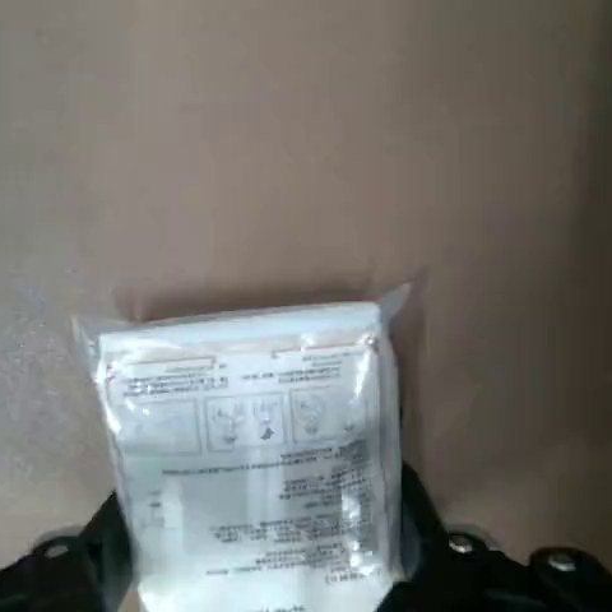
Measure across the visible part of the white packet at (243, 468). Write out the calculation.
Physical size ≈ 6.8 cm
Edges: (118, 486), (400, 447)
Size in pixels = √((400 - 118)² + (486 - 447)²) = 285 px
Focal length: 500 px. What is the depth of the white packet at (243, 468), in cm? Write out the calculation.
Distance = focal length × physical size / size in pixels = 500 × 6.8 / 285 = 11.9 cm
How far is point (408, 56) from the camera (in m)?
0.121
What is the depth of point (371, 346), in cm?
11.4
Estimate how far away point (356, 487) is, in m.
0.118
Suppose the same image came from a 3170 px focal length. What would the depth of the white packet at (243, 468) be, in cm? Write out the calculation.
Distance = focal length × physical size / size in pixels = 3170 × 6.8 / 285 = 75.6 cm
